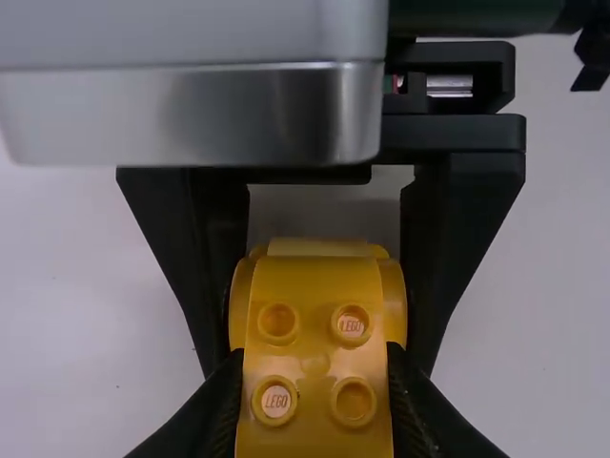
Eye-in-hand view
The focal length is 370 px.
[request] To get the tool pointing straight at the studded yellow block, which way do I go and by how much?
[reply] right by 0 mm; up by 18 mm
